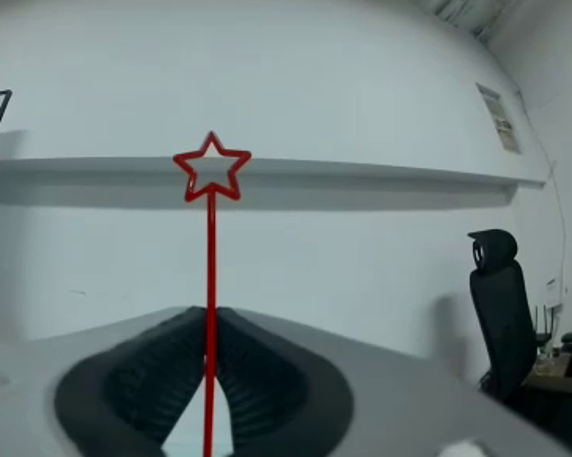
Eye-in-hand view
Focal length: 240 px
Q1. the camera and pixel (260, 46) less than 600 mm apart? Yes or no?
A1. No

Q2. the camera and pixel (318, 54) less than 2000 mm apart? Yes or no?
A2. Yes

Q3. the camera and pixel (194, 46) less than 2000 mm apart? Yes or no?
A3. Yes

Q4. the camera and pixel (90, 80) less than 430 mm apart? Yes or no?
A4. No

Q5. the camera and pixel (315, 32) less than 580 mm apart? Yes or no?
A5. No

